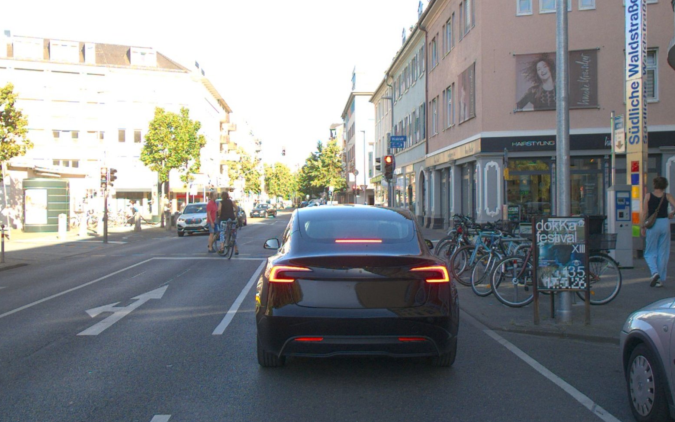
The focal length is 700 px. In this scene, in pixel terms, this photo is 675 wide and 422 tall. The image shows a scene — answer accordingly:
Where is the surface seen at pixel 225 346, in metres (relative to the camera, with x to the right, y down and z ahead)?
(-1.19, 1.37, 7.44)

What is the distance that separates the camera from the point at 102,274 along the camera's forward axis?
15.3 m

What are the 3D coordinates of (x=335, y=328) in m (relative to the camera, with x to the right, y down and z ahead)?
(-0.02, 0.91, 5.71)

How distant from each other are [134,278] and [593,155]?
1861 centimetres

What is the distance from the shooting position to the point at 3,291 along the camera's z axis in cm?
1304

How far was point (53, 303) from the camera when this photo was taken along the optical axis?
1093 cm

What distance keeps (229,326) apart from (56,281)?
287 inches

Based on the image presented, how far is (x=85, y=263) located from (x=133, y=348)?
40.2 feet

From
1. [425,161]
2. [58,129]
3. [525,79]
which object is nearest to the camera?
[525,79]

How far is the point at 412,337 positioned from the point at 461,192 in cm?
2727

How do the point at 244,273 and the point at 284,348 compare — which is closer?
the point at 284,348

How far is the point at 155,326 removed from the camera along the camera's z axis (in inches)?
339

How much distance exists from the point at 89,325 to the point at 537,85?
21780 mm

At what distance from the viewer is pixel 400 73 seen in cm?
5024

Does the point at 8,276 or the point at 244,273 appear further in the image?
the point at 8,276

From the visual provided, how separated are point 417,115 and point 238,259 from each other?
26.4m

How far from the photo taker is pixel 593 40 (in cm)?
2612

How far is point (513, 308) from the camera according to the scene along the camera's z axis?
9898mm

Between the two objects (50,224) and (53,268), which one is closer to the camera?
(53,268)

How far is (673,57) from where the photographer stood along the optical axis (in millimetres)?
11652

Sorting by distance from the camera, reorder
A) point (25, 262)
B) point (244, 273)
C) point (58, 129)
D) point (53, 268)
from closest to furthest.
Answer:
point (244, 273), point (53, 268), point (25, 262), point (58, 129)

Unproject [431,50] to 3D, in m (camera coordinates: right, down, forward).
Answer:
(5.23, -8.53, 38.89)

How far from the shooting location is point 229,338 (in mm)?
7836
